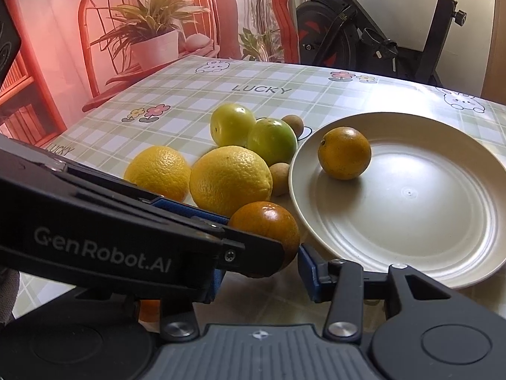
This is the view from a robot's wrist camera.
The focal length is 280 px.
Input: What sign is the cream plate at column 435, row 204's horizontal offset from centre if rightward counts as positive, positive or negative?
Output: Positive
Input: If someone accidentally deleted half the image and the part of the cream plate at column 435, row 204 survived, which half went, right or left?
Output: Left
